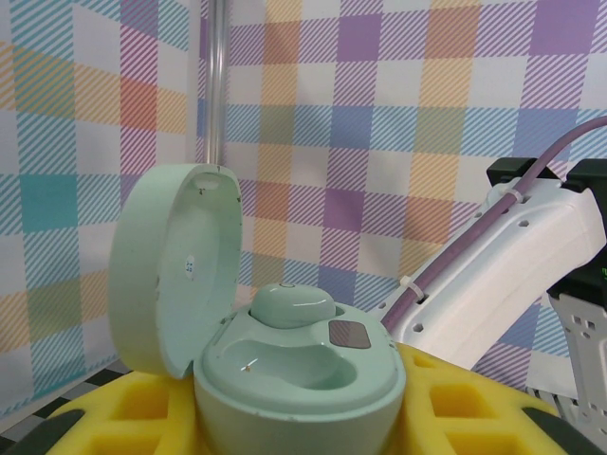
Need the closer of point <455, 25> and point <263, 14> to the camera. -> point <455, 25>
Would you say point <16, 400> sits under 24 cm away from the camera? Return a boolean. -> false
Order point <403, 46> and point <524, 223> by distance to the camera: which is closest? -> point <524, 223>
Tell me how far it is between point <152, 158> and point <263, 14>. In centimeters, please. -> about 41.3 cm
Tell me if point <152, 158> is beyond 100 cm from the camera. Return a boolean. -> false
Find the distance between point <524, 223> and point <455, 25>. In centimeters, please. -> about 61.3 cm
